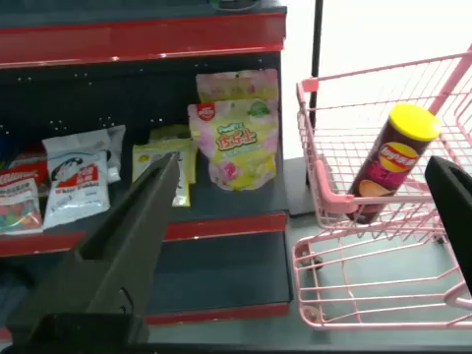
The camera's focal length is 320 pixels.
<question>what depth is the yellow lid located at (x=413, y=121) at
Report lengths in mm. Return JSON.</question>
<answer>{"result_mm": 400}</answer>
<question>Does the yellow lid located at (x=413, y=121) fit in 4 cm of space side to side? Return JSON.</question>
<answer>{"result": false}</answer>
